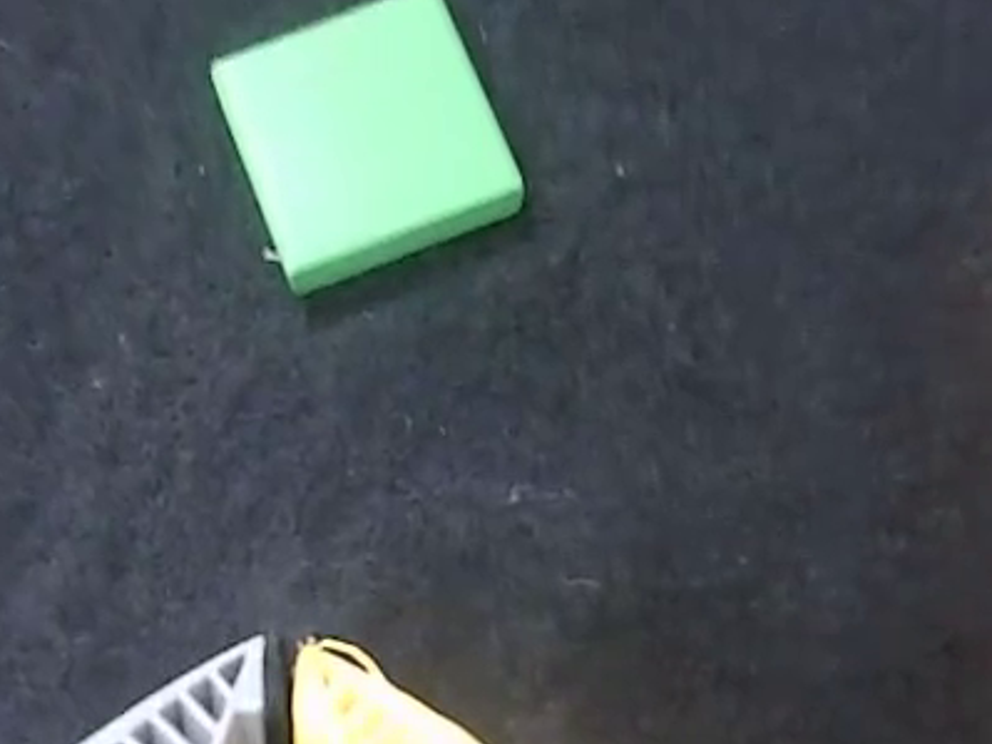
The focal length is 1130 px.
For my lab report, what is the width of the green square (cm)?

Around 3 cm.

